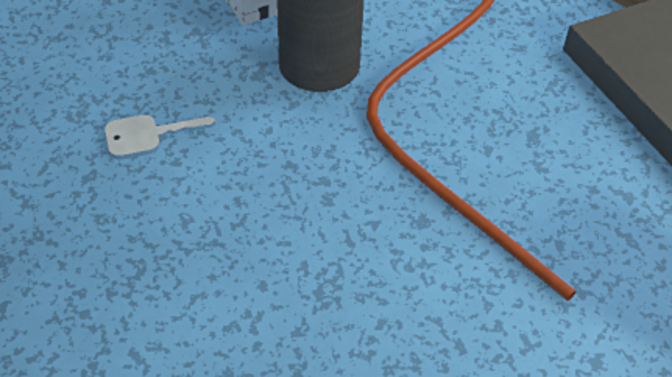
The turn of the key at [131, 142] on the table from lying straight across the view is 16 deg.
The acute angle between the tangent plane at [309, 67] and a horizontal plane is 90 deg.
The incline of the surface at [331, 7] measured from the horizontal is 90 deg.
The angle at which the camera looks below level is 50 deg.
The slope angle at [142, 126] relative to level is 0 deg.
